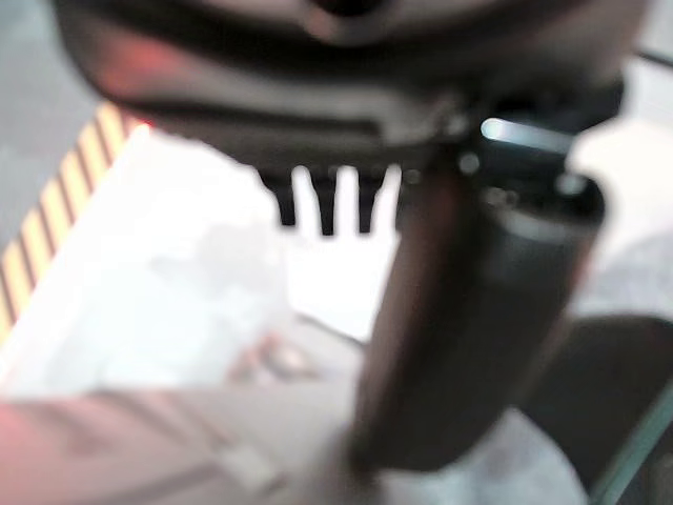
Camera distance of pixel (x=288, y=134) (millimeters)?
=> 53
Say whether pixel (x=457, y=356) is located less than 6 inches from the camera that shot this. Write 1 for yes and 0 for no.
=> 1
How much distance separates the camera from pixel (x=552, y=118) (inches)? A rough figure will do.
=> 2
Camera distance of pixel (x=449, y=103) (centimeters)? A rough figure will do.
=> 5
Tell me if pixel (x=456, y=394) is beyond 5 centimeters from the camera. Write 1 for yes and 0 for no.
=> 1
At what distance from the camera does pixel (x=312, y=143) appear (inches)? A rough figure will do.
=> 2
